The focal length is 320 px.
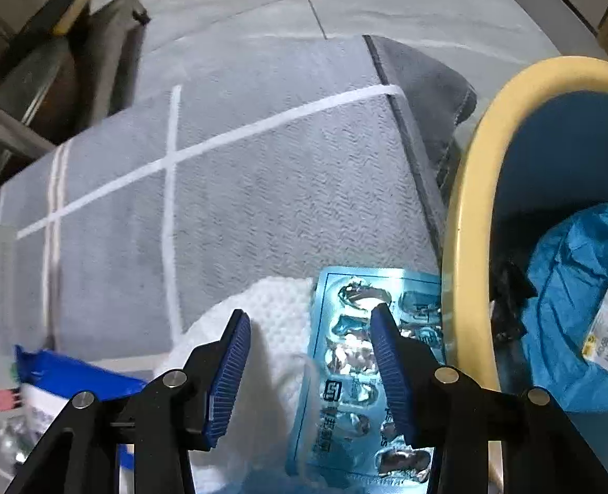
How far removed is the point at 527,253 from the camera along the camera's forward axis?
0.927 ft

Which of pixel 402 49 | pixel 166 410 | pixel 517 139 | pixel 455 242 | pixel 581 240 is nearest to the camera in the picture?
pixel 166 410

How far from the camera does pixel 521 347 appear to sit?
24.4cm

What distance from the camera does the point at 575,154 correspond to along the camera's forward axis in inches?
6.61

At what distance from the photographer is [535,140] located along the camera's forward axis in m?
0.150

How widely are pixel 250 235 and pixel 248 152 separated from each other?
0.157ft

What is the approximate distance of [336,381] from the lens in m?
0.116

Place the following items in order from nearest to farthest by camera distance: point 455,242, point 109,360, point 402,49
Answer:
point 455,242, point 109,360, point 402,49

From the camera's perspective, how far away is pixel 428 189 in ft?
0.474

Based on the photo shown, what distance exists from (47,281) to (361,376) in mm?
232

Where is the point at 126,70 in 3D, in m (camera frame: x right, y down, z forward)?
(-0.413, -0.401, 0.580)

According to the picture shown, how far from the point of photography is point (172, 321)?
15.9 centimetres

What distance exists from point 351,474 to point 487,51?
600 mm

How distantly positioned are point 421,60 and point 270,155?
150 millimetres

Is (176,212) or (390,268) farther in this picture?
(176,212)

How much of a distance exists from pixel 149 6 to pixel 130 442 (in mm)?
1031

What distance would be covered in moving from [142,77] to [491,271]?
0.708 meters

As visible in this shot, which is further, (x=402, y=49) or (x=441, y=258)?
(x=402, y=49)

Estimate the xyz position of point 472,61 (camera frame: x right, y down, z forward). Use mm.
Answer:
(274, -302, 411)

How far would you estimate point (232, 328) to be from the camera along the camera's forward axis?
0.103m

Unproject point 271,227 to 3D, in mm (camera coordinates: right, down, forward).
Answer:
(-16, -10, 158)

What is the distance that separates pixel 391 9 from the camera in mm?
469

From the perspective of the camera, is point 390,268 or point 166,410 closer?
point 166,410
